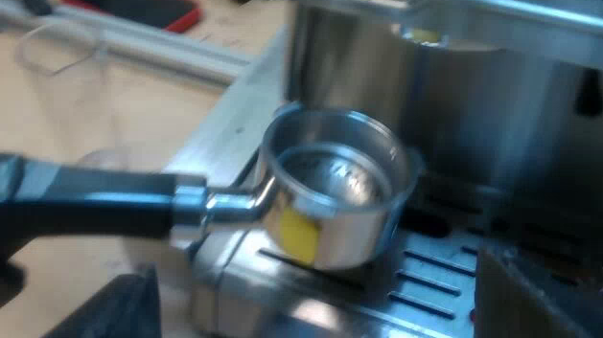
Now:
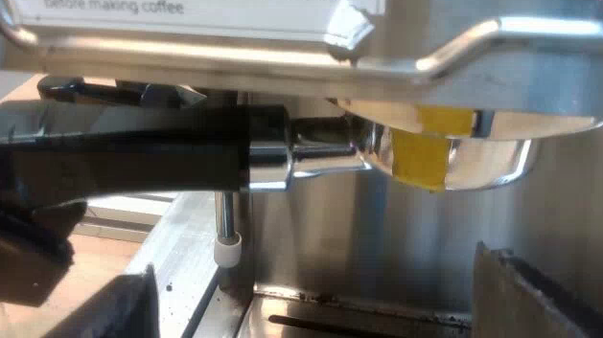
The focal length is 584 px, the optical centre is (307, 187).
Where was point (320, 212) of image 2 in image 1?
[356, 88]
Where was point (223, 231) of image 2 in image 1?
[284, 93]
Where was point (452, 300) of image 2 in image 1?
[443, 166]
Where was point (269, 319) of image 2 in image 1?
hidden
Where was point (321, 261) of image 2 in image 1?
hidden
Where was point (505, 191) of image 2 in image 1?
hidden
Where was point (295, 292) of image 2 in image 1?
hidden
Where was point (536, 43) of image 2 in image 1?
[461, 2]
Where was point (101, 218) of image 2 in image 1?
[188, 73]
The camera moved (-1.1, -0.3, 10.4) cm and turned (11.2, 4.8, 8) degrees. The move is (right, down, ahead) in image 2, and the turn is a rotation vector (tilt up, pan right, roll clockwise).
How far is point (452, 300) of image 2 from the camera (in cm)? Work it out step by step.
Match in image 1: (443, 166)
Lens distortion: small
Corrected for the turn = (443, 166) rotated by (-11.2, -4.8, -8) degrees = (397, 265)
Shift in x = 397 − 452 = -55 px
Pixels from centre = 397 − 307 = 90 px
Depth = (focal length × move right − pixels from centre × move ahead) / shift = (584 × (-1.1) − 90 × 10.4) / (-55) = (-642.4 − 936) / (-55) = -1578.4 / (-55) = 28.7 cm
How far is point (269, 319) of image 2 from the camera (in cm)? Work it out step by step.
Match in image 1: hidden, so can't triangulate
Estimated depth ≈ 28.7 cm
